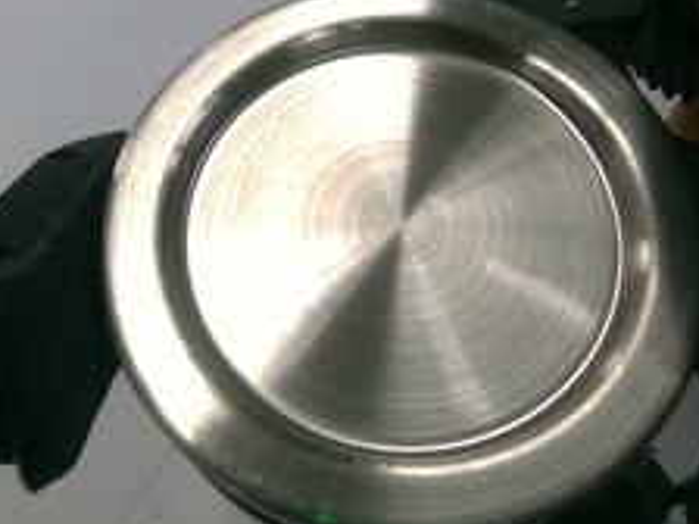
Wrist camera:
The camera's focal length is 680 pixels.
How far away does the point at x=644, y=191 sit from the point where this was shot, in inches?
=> 3.2 inches
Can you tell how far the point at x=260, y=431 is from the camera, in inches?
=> 2.9 inches
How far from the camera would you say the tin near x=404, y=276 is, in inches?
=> 3.2 inches
